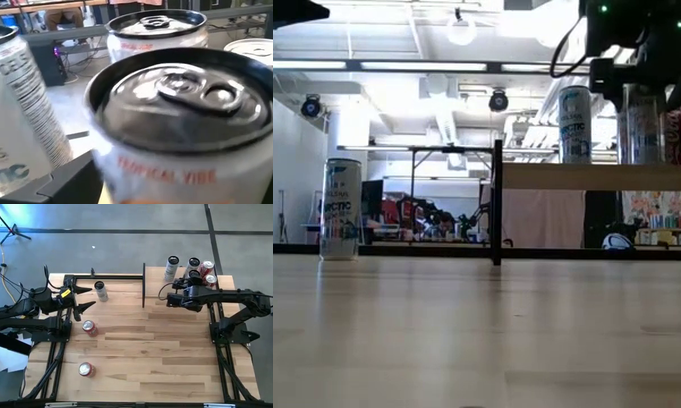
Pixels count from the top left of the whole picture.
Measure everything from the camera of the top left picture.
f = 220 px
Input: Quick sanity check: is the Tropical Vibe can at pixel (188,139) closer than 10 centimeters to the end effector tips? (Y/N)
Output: Y
